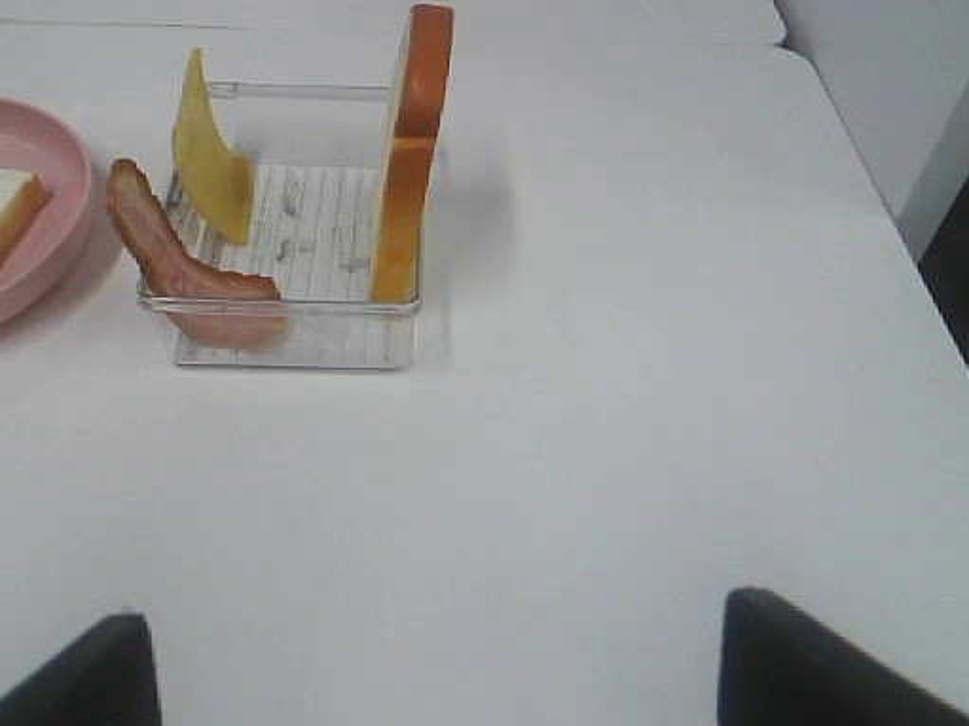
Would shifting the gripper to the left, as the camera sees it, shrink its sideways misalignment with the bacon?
yes
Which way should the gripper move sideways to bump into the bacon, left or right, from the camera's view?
left
